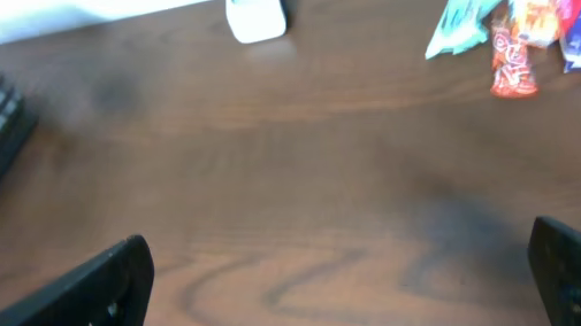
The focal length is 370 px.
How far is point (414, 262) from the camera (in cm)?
36.1
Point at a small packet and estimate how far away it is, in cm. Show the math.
Position in the image: (534, 18)
Opposite edges: (511, 17), (556, 12)
Apparent span = √((556 - 511)² + (17 - 12)²) = 45 px
Physical span ≈ 5.4 cm
Depth = focal length × physical span / apparent span = 370 × 5.4 / 45 = 44.4 cm
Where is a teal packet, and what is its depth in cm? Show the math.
Position in the image: (460, 32)
Opposite edges: (445, 11), (487, 29)
Apparent span = √((487 - 445)² + (29 - 11)²) = 46 px
Physical span ≈ 6.4 cm
Depth = focal length × physical span / apparent span = 370 × 6.4 / 46 = 51.5 cm
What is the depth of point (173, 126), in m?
0.557
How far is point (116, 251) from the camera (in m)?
0.081
